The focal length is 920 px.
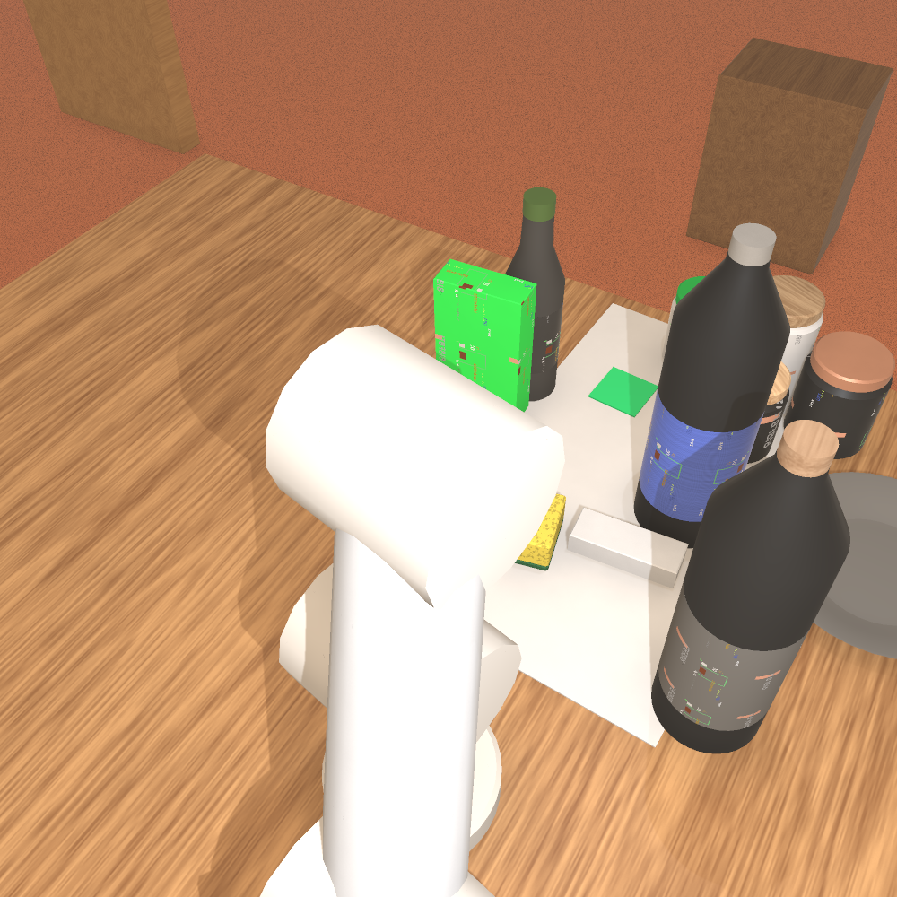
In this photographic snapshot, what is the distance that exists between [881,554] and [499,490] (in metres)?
0.567

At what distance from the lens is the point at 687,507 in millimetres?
807

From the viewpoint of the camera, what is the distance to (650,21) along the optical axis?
3.751 m

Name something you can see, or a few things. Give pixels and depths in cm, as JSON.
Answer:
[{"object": "bottle", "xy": [712, 386], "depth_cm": 70.2}, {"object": "jar", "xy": [843, 387], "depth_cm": 85.0}]

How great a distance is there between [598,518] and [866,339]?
31.3cm

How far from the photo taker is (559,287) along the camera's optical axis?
34.93 inches

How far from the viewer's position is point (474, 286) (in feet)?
2.815

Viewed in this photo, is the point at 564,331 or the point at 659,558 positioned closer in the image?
the point at 659,558

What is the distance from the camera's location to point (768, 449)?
91.1 centimetres

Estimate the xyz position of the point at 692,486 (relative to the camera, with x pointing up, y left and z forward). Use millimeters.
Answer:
(-33, -208, 786)

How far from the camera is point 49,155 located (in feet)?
10.184

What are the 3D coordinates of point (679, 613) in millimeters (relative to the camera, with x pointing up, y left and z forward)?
(-116, -162, 647)

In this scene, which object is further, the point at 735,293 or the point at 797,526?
the point at 735,293

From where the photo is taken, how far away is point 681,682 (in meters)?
0.673

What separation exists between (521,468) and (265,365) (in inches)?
26.02

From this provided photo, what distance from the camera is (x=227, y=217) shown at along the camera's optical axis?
123.3cm

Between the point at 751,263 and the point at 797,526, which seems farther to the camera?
the point at 751,263

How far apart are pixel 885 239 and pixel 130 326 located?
236.5cm
